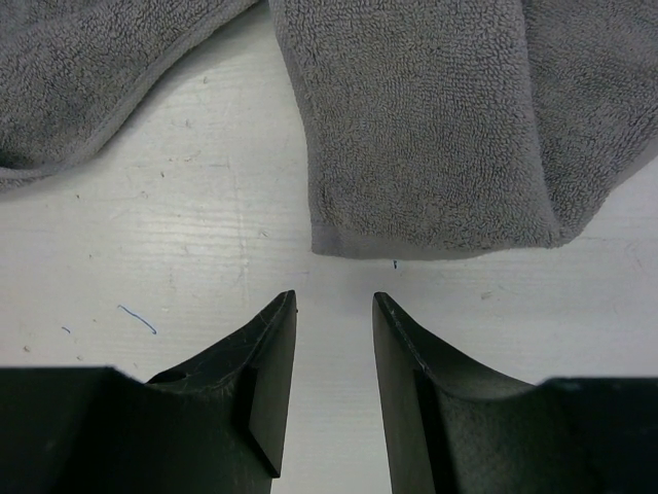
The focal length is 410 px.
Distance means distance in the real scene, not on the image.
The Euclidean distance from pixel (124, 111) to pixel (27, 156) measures 4.9 centimetres.
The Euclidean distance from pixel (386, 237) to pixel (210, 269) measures 8.6 centimetres.
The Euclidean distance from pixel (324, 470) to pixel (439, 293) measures 12.3 centimetres.
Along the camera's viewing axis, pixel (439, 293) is 18.4 centimetres out.
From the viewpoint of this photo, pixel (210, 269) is 19.5 centimetres away.
